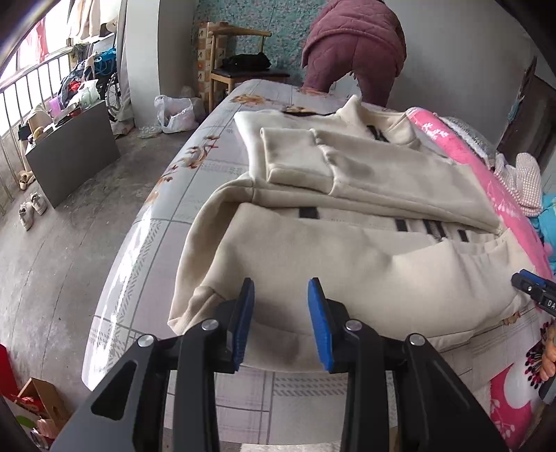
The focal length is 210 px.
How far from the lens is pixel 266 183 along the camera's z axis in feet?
0.61

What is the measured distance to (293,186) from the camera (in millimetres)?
198

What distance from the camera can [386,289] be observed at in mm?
137

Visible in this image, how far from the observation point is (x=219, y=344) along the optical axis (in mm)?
69

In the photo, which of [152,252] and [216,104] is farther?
[216,104]

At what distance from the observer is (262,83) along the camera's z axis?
1.716 feet

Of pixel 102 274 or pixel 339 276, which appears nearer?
pixel 339 276

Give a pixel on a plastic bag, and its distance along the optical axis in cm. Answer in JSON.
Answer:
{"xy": [177, 113], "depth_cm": 114.7}

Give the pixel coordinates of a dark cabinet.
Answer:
(72, 153)

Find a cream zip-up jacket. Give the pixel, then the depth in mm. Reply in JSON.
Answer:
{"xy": [347, 257], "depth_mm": 153}

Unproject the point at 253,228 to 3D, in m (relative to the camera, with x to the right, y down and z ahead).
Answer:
(-0.018, -0.004, 0.155)

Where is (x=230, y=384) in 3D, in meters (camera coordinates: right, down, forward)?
(-0.029, 0.092, 0.105)

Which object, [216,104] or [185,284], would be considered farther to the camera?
[216,104]

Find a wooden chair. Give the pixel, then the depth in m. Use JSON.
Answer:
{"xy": [230, 73], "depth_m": 0.900}

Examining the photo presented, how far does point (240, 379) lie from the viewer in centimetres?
10.7

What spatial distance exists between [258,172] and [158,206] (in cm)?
10.2

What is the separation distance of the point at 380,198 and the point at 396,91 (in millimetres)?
2025

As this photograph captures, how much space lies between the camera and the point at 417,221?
20.7 cm

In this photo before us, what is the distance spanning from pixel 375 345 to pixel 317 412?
8.1cm

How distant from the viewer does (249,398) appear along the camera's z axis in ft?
0.33

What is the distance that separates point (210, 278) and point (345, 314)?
7.8 cm

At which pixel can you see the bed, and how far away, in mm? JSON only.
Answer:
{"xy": [156, 243], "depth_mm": 153}
